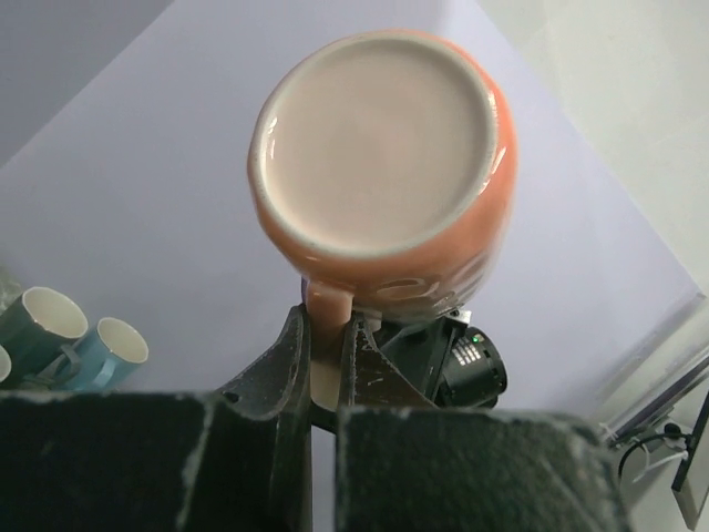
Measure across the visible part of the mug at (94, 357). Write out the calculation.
Actual size ~ 7.4 cm
Edge pixels: (78, 341), (119, 382)
Apparent size = sqrt((119 - 78)**2 + (382 - 341)**2) = 58 px
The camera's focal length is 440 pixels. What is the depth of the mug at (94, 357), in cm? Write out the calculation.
Depth = focal length * actual size / apparent size = 440 * 7.4 / 58 = 56.1 cm
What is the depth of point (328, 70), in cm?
11.8
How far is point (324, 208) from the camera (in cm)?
11.1
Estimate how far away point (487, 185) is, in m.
0.105
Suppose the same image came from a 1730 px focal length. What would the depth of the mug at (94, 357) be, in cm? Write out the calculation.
Depth = focal length * actual size / apparent size = 1730 * 7.4 / 58 = 220.7 cm
